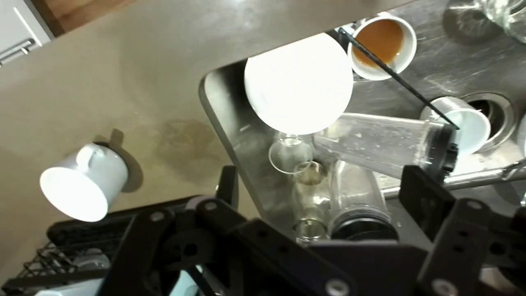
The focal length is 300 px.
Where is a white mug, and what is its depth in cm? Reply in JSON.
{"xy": [110, 168], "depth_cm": 41.1}
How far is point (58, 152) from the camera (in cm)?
46.2
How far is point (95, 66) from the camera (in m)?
0.371
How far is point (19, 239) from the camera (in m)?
0.610
